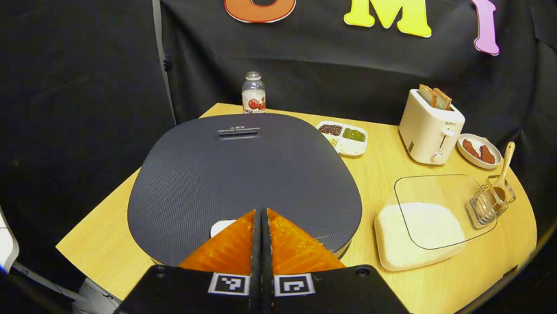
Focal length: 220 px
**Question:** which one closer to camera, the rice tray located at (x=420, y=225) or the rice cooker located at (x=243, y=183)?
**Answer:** The rice cooker

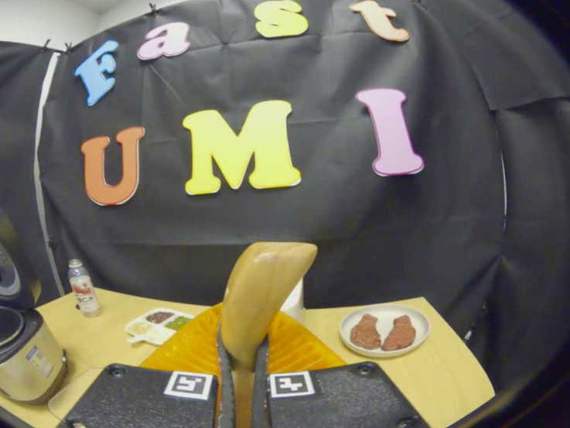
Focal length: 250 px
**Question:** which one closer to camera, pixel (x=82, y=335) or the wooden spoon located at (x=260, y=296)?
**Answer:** The wooden spoon located at (x=260, y=296)

